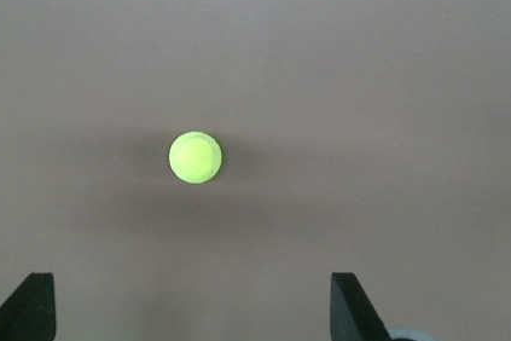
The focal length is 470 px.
jaw tip to the tennis ball distance - 40.7 centimetres
